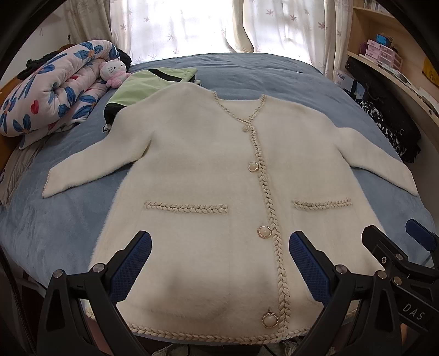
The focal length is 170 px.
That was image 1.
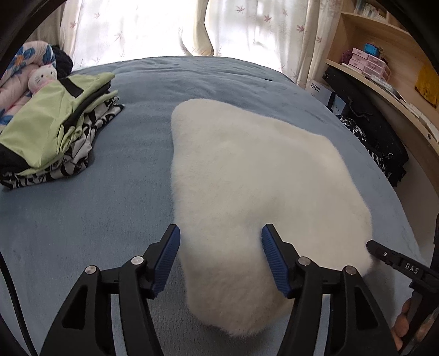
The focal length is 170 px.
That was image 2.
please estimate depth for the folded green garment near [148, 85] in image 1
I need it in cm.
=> about 45.2 cm
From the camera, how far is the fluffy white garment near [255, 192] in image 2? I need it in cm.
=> about 13.8 cm
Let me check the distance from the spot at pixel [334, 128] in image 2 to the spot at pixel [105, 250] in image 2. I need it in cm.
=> about 66.9 cm
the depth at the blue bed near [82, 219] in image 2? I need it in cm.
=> about 16.2 cm
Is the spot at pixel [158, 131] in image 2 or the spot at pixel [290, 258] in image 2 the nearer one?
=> the spot at pixel [290, 258] in image 2
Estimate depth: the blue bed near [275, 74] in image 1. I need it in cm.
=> about 68.9 cm
